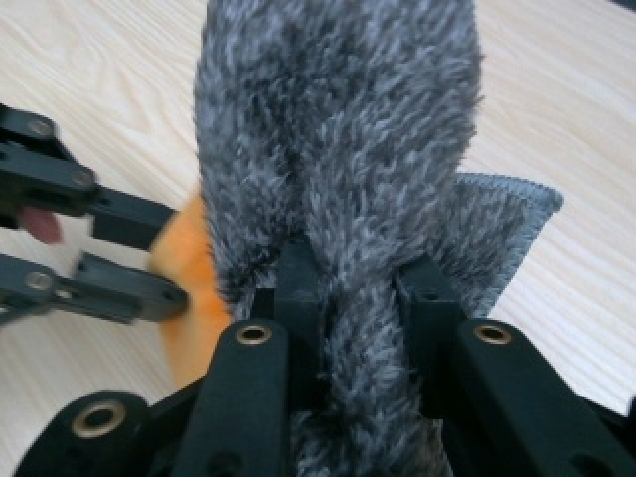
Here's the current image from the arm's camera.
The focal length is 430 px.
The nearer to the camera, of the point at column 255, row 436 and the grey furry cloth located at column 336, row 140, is the point at column 255, row 436.
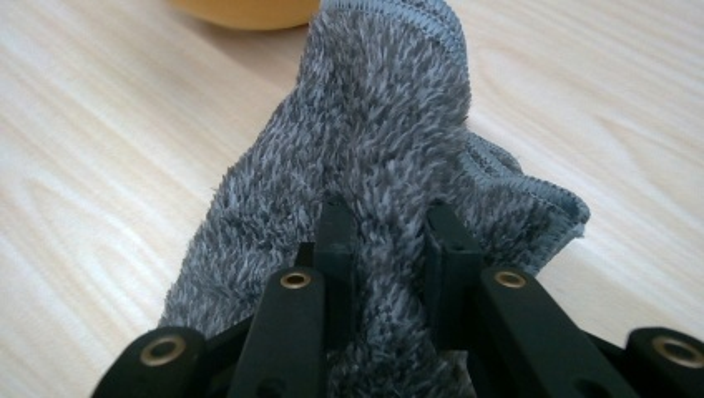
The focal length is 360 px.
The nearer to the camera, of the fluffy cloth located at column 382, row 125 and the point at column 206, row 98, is the fluffy cloth located at column 382, row 125.
